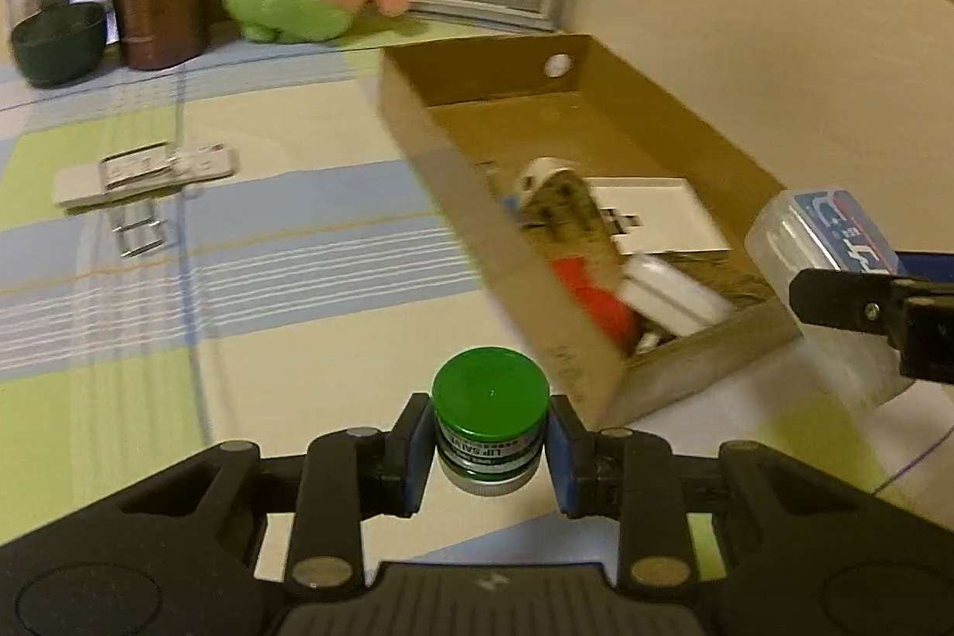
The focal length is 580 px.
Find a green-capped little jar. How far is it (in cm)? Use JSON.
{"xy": [488, 395], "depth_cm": 13.9}
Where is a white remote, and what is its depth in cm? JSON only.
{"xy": [158, 168], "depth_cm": 36.9}
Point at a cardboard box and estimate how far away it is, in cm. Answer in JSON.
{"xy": [462, 105], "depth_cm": 50.4}
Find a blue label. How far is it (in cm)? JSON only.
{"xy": [836, 217], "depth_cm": 18.6}
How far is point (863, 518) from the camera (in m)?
0.06
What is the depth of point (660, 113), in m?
0.46
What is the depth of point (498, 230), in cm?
31.2
